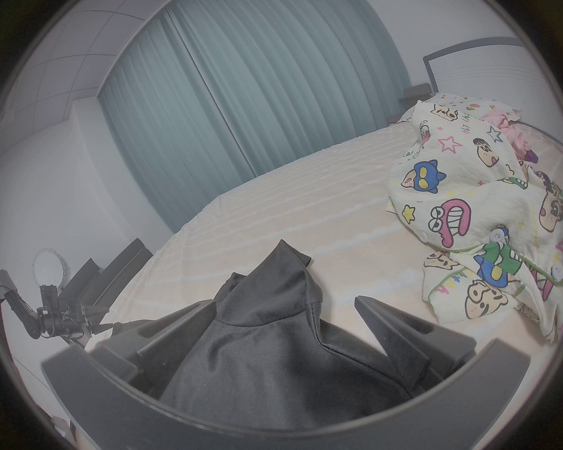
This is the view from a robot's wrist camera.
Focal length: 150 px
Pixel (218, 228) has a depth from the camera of forty-nine centimetres.
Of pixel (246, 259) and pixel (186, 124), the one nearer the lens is pixel (246, 259).
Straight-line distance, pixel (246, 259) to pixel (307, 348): nineteen centimetres.
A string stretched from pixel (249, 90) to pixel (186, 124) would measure seventy-one centimetres.
